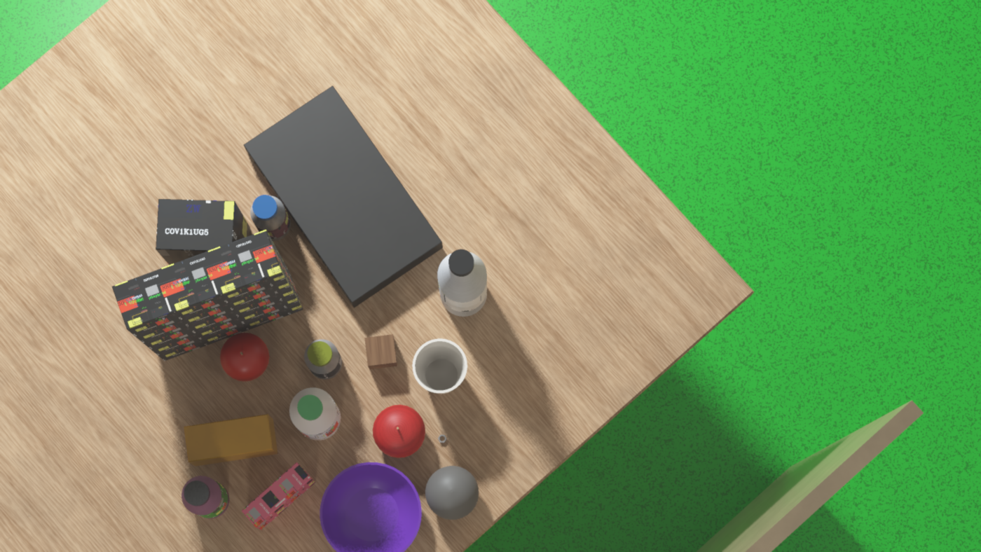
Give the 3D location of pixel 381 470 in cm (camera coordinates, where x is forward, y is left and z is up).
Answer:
(259.8, 13.6, -24.2)

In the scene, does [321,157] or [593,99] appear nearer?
[321,157]

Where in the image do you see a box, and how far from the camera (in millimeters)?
(208, 296), 2375 millimeters

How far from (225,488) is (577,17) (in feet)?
4.184

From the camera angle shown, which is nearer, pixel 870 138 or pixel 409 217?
pixel 409 217

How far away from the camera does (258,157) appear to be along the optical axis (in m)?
2.647

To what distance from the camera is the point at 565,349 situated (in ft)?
8.692

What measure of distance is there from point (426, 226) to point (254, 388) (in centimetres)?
30.0

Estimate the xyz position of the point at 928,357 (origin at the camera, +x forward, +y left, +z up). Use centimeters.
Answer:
(345.8, -72.6, -13.5)

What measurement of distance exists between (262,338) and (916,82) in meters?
1.406

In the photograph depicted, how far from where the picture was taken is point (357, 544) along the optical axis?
8.524 feet

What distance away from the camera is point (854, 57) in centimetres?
354.4

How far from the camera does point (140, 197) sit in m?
2.682

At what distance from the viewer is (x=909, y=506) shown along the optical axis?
3416 mm

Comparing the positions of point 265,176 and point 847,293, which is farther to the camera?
point 847,293

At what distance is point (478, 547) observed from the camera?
11.169 feet

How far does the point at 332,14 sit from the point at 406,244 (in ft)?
1.093

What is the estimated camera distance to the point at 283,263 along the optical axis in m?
2.549
